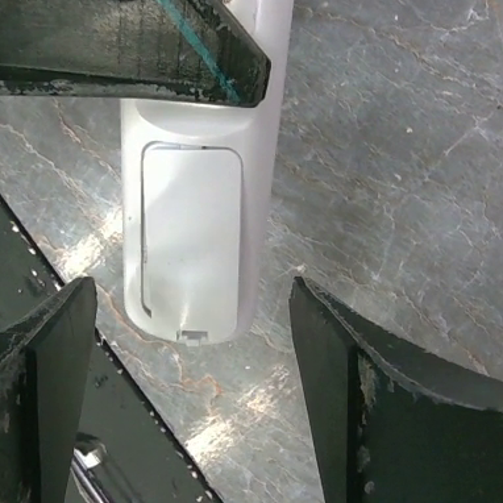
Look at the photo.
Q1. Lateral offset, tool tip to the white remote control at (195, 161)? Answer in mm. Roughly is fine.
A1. right 2mm

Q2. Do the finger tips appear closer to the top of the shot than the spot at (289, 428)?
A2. yes

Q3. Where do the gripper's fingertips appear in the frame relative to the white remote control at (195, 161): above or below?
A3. below

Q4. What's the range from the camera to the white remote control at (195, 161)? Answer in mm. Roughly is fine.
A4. about 139mm

